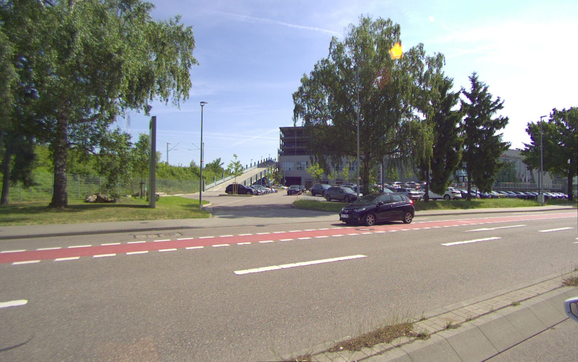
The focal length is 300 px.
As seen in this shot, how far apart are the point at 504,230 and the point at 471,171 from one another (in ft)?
75.4

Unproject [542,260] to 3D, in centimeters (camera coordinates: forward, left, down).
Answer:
(617, -522, 155)

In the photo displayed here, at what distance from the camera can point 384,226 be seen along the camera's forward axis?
12.8 m

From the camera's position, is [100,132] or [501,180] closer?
[100,132]

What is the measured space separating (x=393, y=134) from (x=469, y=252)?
63.4ft

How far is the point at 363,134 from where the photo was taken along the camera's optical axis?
24.3m

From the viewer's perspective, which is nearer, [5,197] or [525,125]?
[5,197]

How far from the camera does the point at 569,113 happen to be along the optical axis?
140 ft

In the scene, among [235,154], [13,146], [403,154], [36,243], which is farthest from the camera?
[235,154]

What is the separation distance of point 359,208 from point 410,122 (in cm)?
1130

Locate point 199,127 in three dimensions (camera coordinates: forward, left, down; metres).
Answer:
(24.73, 7.64, -4.46)

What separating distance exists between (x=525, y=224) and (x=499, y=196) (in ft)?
96.3

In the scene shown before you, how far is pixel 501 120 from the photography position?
30049 mm

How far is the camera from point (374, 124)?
21753 millimetres

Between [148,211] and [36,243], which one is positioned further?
[148,211]

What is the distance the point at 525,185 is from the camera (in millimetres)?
75043

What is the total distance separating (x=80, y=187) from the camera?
30.8m

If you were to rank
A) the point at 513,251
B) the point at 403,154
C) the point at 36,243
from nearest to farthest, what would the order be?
the point at 513,251 < the point at 36,243 < the point at 403,154

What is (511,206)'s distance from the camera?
28997mm

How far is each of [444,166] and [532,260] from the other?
75.8 feet

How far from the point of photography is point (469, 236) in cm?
954

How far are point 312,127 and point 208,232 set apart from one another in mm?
16305

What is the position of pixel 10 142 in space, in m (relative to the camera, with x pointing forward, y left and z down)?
(17.58, 16.65, -2.33)
